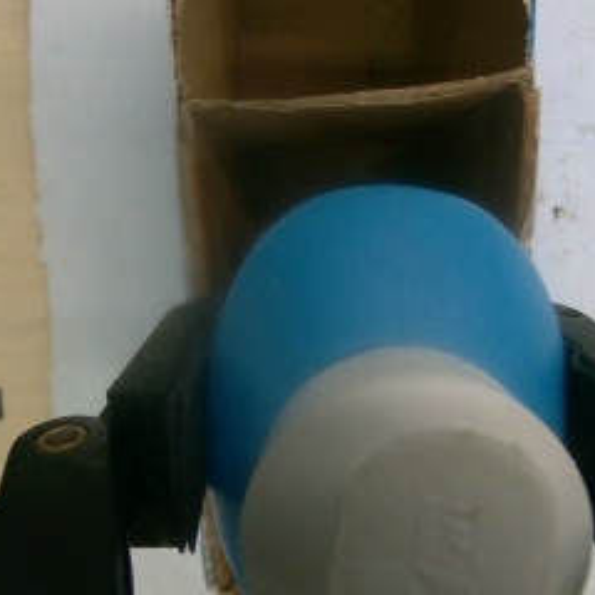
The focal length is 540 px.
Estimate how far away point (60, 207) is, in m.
0.320
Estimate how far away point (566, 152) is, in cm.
31.1
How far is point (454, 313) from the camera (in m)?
0.075
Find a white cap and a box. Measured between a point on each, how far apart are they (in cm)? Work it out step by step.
White cap: at (415, 497), depth: about 5.3 cm
Box: at (301, 68), depth: about 29.8 cm
Gap in the image plane: about 14.8 cm
Depth gap = 29.8 - 5.3 = 24.5 cm
Total distance = sqrt(gap in the image plane^2 + depth gap^2) = sqrt(14.8^2 + 24.5^2) = 28.6 cm
